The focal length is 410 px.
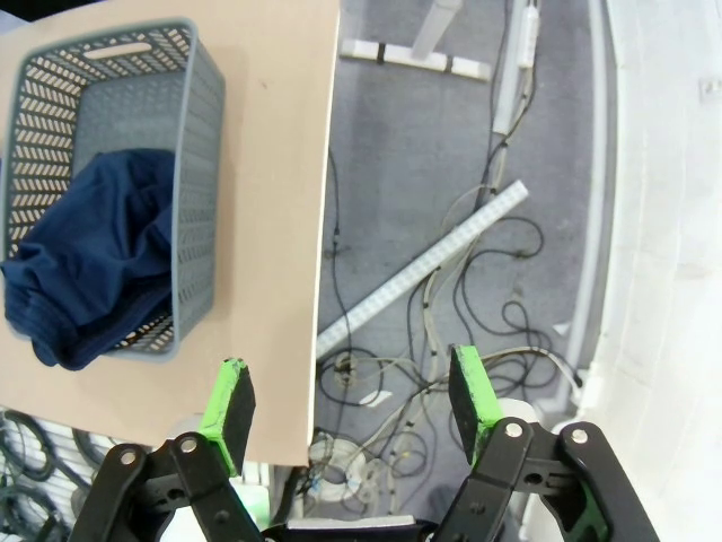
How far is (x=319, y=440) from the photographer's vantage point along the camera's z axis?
1.449 m

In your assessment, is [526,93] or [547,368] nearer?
[526,93]

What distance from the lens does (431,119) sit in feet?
4.240

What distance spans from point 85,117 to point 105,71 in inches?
2.74

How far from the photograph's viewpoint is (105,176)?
0.342 meters

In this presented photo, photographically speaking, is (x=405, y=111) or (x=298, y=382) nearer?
(x=298, y=382)

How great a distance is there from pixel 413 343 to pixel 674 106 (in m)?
1.190

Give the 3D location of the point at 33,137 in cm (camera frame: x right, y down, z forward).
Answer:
(-35.7, -15.6, 32.7)

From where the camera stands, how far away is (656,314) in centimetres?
105.4

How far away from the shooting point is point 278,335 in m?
0.457

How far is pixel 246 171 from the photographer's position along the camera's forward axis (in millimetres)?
427

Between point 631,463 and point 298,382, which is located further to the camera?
point 631,463

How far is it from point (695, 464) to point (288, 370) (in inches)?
43.49

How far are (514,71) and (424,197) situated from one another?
1.839 feet

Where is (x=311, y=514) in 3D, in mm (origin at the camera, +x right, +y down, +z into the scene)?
(-207, 973, 1531)

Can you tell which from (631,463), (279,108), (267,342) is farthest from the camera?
(631,463)

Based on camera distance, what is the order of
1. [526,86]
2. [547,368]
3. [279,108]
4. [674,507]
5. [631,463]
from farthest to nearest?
1. [547,368]
2. [526,86]
3. [631,463]
4. [674,507]
5. [279,108]

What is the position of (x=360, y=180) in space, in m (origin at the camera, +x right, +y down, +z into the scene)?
(-0.003, -0.328, 1.322)

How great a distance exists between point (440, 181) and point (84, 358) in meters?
1.216

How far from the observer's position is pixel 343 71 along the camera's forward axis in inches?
49.08

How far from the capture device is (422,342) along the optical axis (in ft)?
4.662

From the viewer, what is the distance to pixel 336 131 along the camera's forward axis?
4.221 ft

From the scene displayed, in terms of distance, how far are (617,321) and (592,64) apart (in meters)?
0.970
